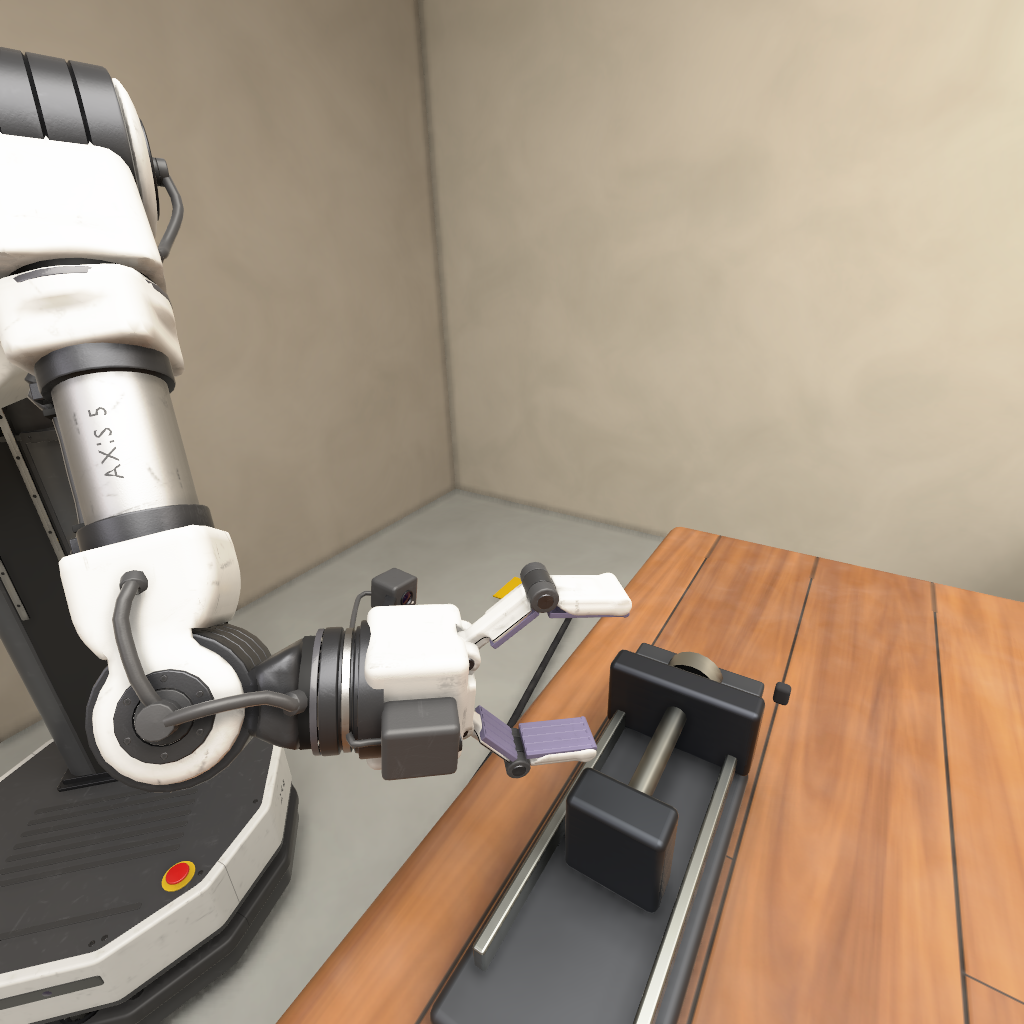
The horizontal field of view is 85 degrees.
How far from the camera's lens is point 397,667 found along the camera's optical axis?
261mm

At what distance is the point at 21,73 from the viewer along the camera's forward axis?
0.901ft

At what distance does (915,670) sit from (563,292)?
201.2 centimetres

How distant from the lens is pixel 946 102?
1472 millimetres

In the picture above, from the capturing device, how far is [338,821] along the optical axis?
48.95 inches

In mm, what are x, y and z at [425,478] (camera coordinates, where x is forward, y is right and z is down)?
(2740, -426, -165)

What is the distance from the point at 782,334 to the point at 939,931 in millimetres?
1890

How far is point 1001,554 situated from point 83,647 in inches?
96.07

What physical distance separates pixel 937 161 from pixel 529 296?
1355 millimetres

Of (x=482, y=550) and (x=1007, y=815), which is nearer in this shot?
(x=1007, y=815)

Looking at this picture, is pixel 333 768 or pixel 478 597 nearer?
pixel 333 768

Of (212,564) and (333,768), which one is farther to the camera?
(333,768)

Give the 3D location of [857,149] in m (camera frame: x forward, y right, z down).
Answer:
(1.601, 0.994, -1.043)

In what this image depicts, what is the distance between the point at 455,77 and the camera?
2146mm

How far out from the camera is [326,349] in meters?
2.091

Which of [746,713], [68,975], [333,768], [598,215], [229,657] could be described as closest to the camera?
[229,657]

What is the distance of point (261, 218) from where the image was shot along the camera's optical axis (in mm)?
1778

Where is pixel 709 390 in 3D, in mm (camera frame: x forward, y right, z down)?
(2075, 737, -453)

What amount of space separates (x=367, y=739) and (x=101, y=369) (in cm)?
21.3

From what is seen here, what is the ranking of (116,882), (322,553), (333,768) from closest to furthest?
(116,882) → (333,768) → (322,553)

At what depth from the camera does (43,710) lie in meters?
0.974

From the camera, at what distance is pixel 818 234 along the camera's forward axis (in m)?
1.723

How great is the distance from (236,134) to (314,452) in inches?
40.20
